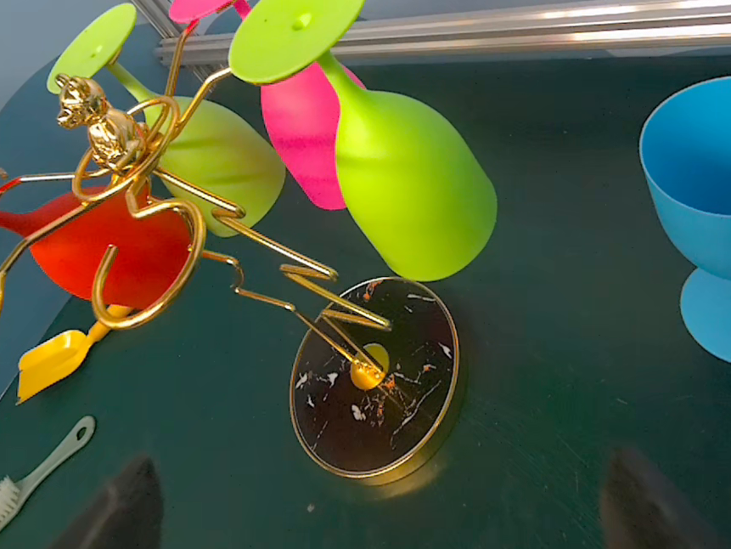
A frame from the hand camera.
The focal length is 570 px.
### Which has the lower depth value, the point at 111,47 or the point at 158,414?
the point at 111,47

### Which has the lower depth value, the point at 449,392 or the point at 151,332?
the point at 449,392

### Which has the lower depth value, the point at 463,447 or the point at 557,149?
the point at 463,447

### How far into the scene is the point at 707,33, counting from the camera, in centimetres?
43.9 cm

